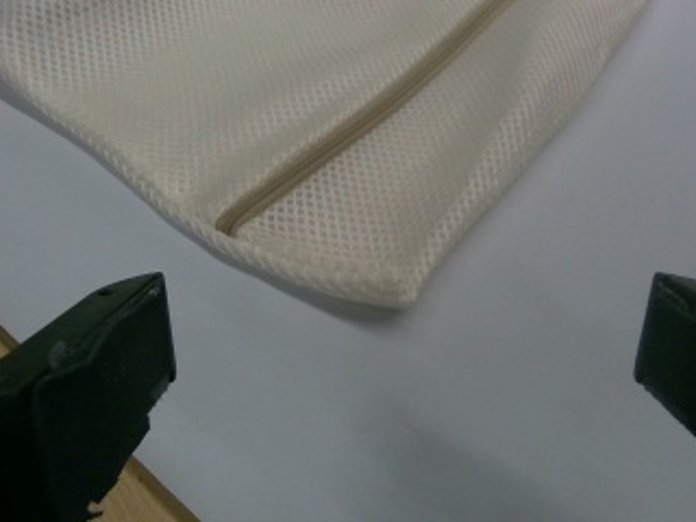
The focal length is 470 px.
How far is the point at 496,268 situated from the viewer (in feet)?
0.577

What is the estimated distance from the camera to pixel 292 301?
0.170 meters

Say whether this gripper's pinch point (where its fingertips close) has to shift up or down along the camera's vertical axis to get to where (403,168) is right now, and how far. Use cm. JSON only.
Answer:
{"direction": "up", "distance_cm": 4.5}

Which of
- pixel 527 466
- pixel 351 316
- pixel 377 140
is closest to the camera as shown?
pixel 527 466

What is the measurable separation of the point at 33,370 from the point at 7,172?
0.623ft

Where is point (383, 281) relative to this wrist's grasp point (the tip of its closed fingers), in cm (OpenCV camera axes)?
(0.0, 0.1, 5.3)

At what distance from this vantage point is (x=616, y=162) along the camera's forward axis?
0.207 meters

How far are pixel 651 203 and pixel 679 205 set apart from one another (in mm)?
12

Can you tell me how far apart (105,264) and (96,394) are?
0.128 metres

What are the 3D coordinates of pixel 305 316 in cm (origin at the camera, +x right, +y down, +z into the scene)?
(-1.5, 2.0, 16.7)

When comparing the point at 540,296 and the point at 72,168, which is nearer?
the point at 540,296

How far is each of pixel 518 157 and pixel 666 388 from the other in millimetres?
138

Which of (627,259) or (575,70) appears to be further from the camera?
(575,70)

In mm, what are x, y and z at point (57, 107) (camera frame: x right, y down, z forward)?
(-132, -70, 218)

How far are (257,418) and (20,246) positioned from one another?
4.71 inches

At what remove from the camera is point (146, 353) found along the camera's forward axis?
81 millimetres

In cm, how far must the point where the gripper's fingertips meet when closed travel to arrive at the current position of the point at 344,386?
5.6

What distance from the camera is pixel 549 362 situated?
158 millimetres

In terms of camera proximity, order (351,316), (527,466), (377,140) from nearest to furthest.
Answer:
(527,466), (351,316), (377,140)

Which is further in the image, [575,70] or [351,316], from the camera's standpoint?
[575,70]

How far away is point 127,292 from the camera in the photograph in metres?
0.081

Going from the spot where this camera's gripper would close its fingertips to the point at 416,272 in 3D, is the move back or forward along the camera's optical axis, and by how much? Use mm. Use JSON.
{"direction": "forward", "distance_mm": 57}

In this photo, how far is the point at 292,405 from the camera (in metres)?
0.151

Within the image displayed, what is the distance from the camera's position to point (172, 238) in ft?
0.614

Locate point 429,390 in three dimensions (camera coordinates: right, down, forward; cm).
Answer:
(2.7, 4.2, 15.3)

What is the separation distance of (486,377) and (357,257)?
61mm

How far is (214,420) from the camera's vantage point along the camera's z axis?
149 mm
